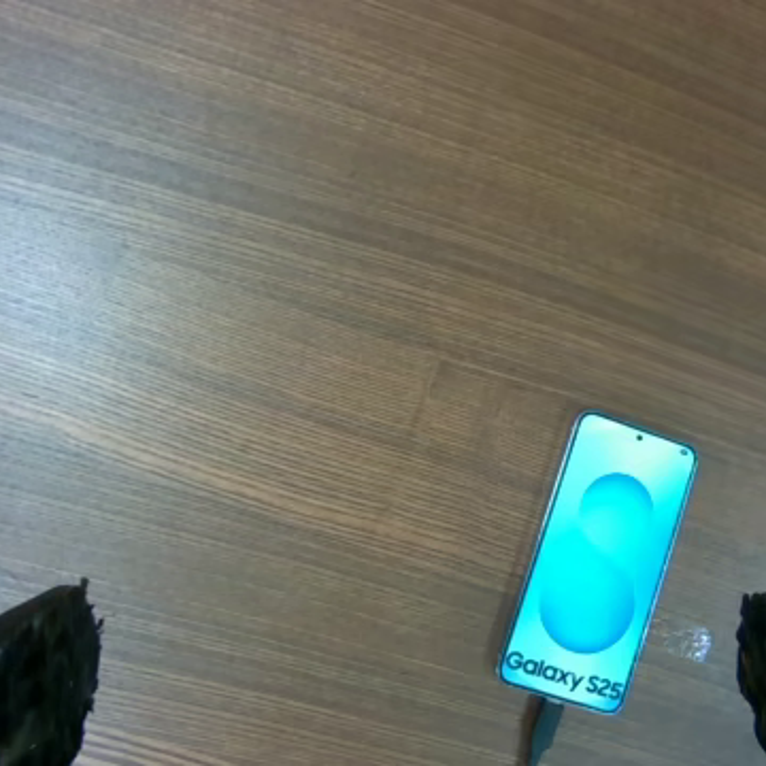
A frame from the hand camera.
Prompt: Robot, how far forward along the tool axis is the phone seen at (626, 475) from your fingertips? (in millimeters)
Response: 234

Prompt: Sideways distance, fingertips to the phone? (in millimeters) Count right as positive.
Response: 103

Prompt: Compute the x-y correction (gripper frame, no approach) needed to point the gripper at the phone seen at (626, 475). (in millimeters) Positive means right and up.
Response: [103, -130]

